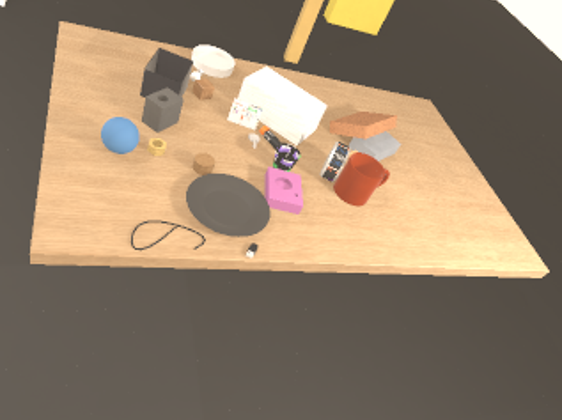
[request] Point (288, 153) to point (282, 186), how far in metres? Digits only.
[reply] 0.099
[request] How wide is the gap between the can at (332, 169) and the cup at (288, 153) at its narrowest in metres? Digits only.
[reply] 0.057
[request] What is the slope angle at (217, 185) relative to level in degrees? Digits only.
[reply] 17
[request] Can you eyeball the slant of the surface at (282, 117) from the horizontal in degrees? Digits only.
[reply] 89
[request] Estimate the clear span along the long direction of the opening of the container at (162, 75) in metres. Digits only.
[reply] 0.104
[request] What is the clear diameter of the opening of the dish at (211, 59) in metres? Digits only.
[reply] 0.106
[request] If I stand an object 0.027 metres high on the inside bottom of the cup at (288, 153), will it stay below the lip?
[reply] Yep
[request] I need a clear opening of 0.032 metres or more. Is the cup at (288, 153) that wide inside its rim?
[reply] Yep
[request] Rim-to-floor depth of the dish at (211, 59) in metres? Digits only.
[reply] 0.018
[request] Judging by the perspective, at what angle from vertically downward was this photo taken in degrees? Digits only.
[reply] 49
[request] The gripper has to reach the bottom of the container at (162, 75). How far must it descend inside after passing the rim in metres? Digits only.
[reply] 0.063
